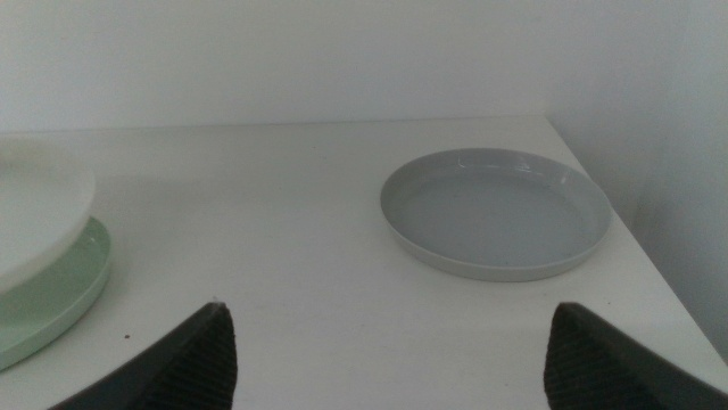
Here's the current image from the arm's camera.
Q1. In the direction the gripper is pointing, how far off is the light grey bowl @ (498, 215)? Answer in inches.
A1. ~11.9 inches

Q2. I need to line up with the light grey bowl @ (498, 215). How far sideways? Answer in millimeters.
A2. right: 105 millimeters

